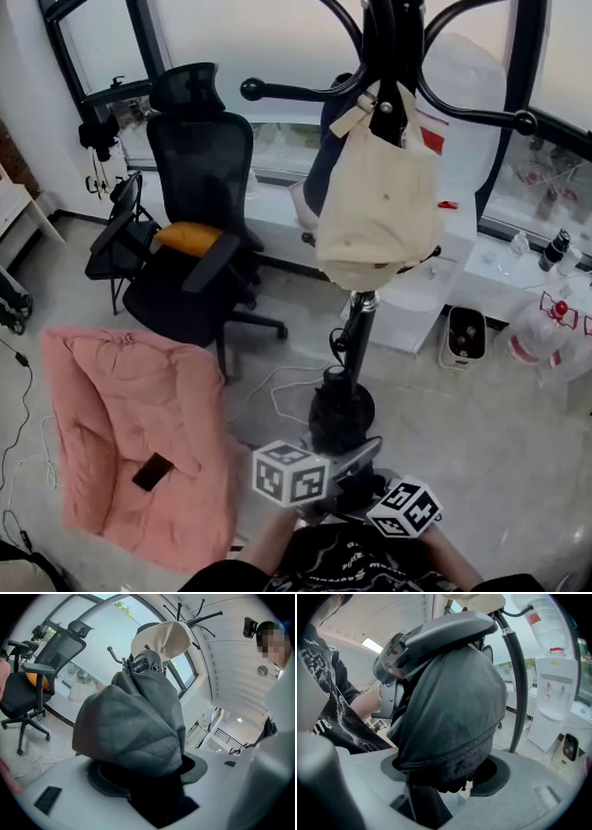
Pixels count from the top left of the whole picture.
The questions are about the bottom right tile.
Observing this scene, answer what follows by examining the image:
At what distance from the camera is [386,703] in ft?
0.224

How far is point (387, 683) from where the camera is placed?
2.76 inches

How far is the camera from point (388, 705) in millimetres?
68

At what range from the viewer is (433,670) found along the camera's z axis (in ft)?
0.233

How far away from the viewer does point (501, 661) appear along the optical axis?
0.861 metres

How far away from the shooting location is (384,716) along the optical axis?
0.221ft

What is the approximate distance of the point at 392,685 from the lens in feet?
0.226

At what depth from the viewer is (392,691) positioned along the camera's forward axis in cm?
6.8
